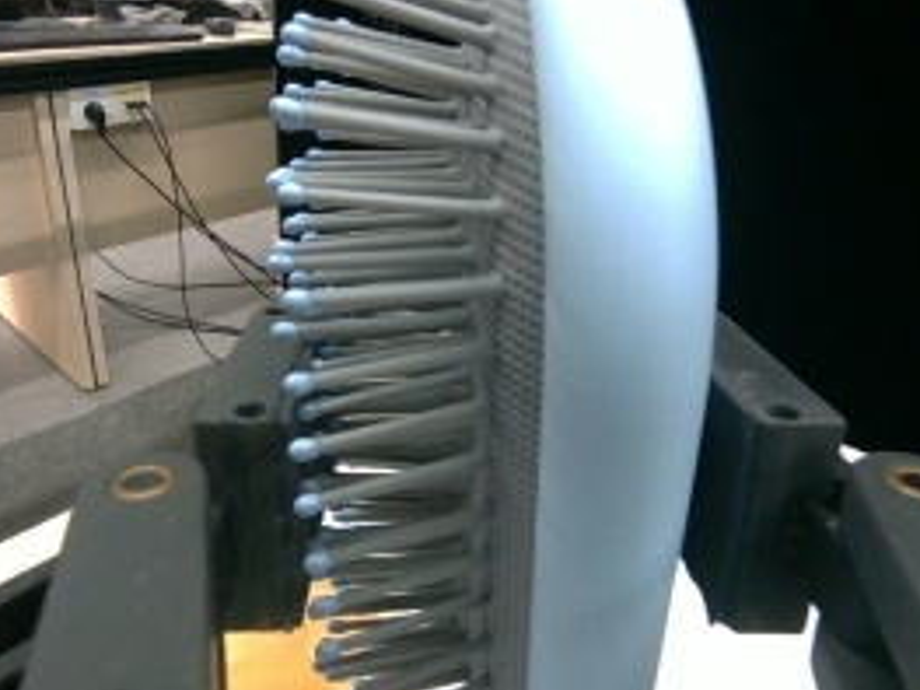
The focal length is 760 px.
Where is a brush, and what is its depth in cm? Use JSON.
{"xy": [494, 253], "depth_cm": 8.1}
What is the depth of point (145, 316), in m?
2.090
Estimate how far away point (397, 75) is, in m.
0.088
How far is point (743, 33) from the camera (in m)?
1.058
